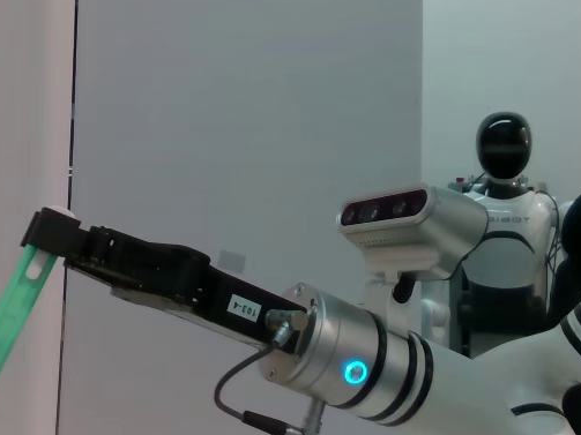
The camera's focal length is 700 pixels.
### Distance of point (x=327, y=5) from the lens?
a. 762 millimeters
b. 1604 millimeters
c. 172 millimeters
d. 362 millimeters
a. 762 millimeters

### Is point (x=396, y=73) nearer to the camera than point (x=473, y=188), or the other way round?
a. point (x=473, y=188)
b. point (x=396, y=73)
b. point (x=396, y=73)

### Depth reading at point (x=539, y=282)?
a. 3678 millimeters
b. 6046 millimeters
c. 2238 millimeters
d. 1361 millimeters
c. 2238 millimeters

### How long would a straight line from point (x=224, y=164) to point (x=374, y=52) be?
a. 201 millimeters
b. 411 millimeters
a. 201 millimeters

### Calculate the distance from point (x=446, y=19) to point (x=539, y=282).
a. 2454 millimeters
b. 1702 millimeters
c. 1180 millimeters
c. 1180 millimeters

